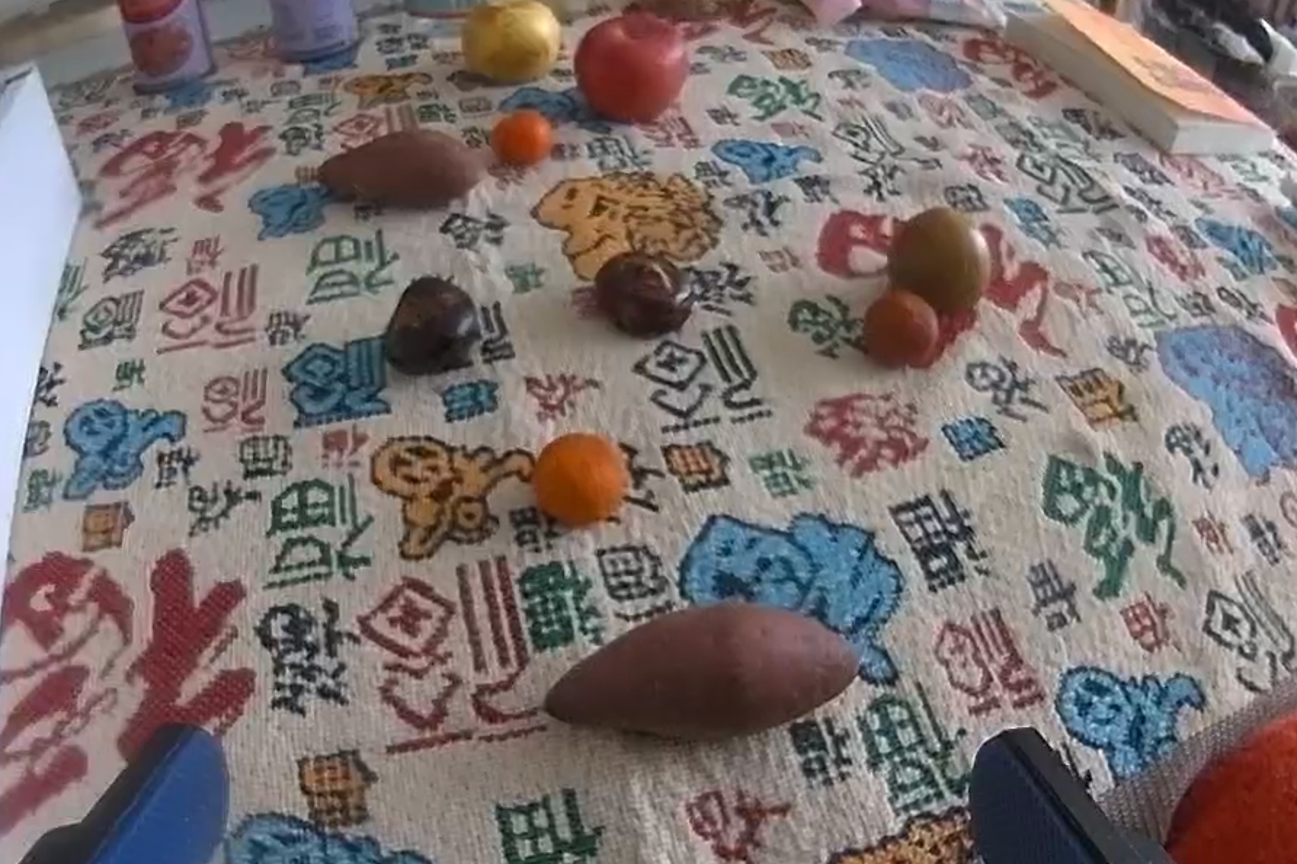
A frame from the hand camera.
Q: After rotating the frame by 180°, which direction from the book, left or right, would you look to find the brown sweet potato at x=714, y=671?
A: right
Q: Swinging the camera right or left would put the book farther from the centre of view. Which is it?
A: left
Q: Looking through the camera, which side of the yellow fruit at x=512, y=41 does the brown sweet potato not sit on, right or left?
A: left
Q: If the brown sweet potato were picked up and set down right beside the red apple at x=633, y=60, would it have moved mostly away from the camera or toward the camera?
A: away from the camera
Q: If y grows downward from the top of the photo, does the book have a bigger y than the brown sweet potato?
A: no
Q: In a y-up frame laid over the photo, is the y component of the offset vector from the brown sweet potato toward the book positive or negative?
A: positive
